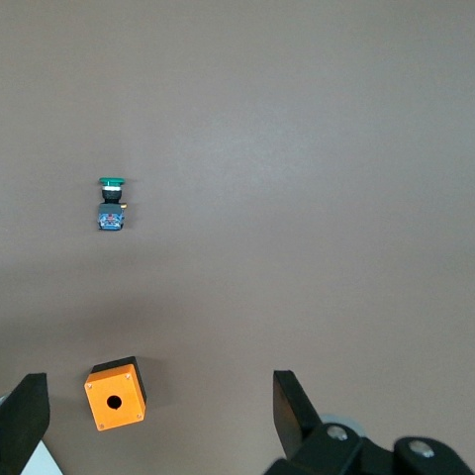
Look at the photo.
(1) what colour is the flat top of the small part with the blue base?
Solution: green
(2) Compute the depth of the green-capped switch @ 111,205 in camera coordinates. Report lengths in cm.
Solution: Roughly 57.0 centimetres.
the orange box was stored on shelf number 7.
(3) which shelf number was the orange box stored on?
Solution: it was stored on shelf number 7.
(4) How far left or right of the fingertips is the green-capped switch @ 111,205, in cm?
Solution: Left by 9.7 centimetres.
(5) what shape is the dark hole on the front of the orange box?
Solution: the hole is round.
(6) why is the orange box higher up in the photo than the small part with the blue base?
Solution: it isn't, the orange box is lower down in the photo.
